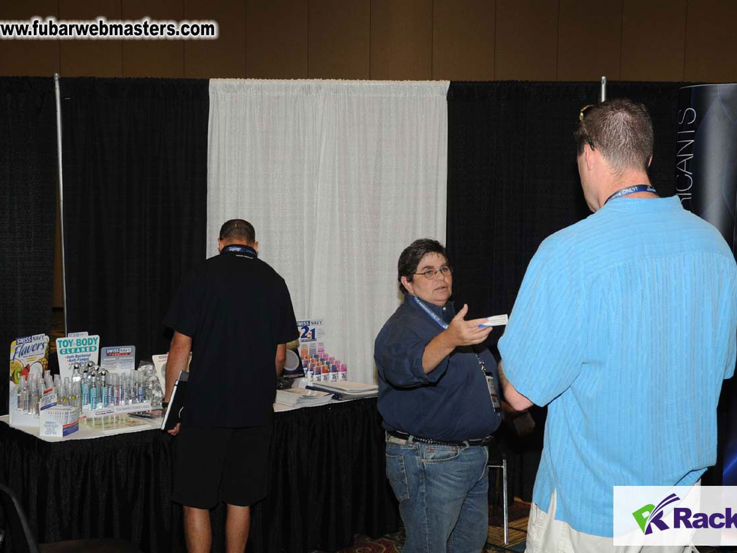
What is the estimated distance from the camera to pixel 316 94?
454cm

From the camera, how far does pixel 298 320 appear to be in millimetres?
4576

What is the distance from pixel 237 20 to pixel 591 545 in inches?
271

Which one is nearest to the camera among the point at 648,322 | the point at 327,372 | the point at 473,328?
the point at 648,322

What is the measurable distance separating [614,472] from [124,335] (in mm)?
3503

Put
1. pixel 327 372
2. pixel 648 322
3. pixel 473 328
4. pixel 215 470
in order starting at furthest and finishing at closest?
pixel 327 372 → pixel 215 470 → pixel 473 328 → pixel 648 322

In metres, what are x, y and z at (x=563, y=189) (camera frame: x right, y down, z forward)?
(1.14, -0.51, 4.43)

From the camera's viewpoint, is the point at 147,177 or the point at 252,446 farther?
the point at 147,177

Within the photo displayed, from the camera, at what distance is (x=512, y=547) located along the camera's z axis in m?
3.80

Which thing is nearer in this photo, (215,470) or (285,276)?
(215,470)

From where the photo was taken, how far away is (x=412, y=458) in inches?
96.5

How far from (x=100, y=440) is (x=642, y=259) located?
95.9 inches

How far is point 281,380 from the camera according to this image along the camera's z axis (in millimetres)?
3968

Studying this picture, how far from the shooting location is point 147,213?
14.3ft

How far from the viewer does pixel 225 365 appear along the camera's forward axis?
311 centimetres

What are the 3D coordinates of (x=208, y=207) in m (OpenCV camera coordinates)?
(-0.95, -0.41, 4.47)

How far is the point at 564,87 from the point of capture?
4.37 m

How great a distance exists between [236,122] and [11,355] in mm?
1941

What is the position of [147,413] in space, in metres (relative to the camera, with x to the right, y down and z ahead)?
(-0.99, 0.61, 3.39)

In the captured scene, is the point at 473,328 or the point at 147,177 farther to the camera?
the point at 147,177

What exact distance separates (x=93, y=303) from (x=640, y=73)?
5.34 m

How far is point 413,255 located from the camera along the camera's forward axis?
2701 millimetres

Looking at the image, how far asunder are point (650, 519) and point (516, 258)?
3.17 metres
